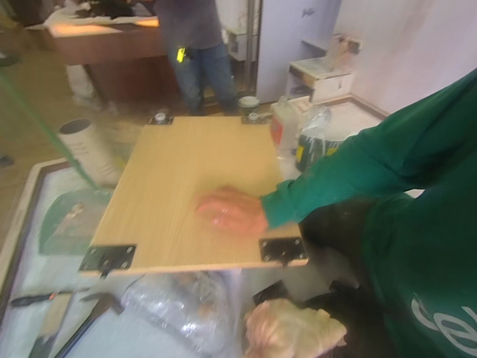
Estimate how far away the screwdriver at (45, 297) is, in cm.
62.7
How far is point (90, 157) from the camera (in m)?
0.769
